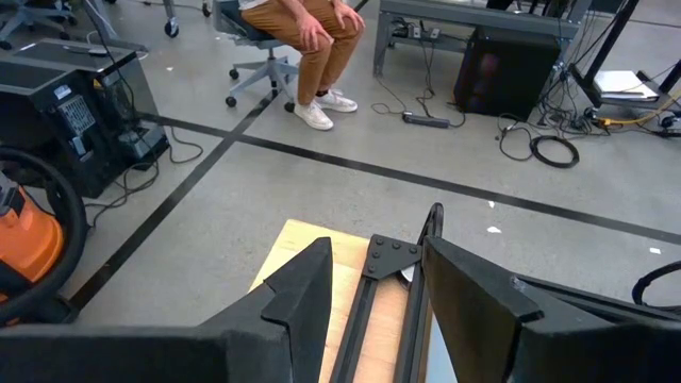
closest to lens, the spot at pixel (130, 315) or the spot at pixel (365, 170): The spot at pixel (130, 315).
pixel of the seated person: (309, 31)
viewer distance to the spot at pixel (533, 362): 0.05 metres.
